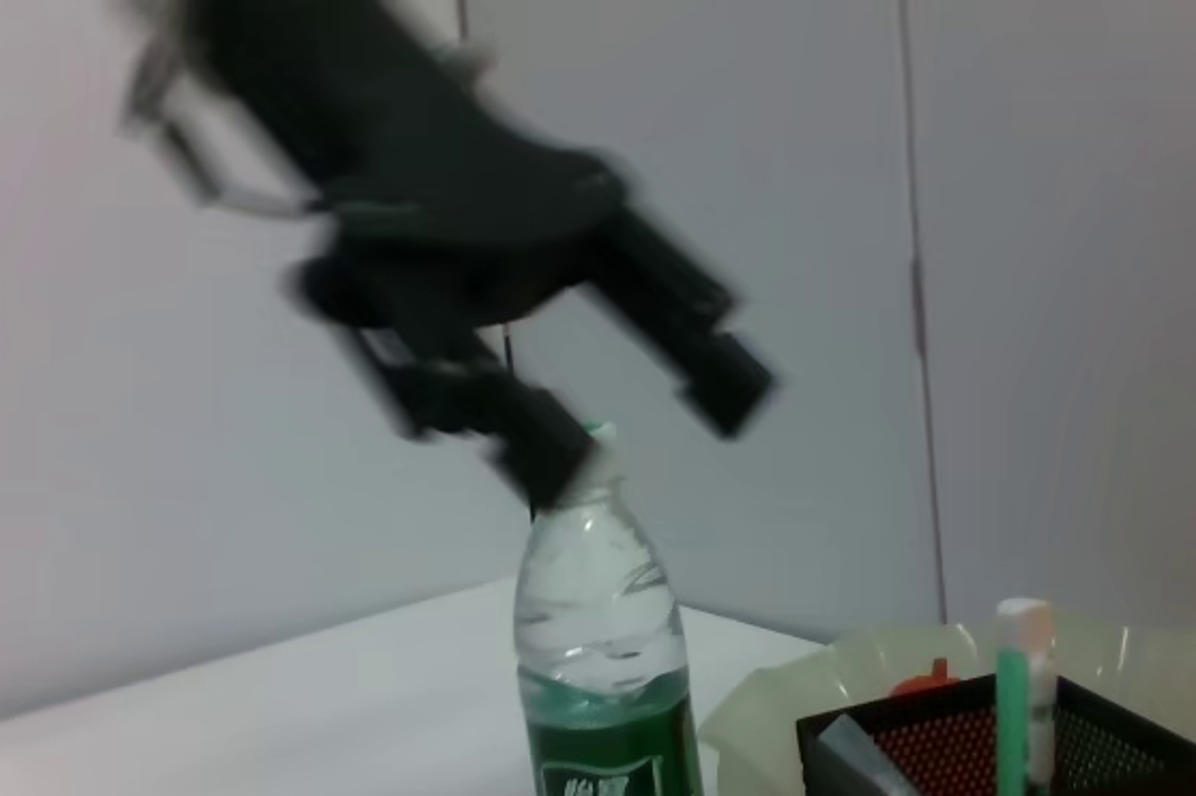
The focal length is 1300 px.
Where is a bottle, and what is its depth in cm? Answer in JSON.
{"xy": [595, 616], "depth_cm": 43.4}
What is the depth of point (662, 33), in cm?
74.5
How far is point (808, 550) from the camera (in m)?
0.745
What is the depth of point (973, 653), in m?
0.558
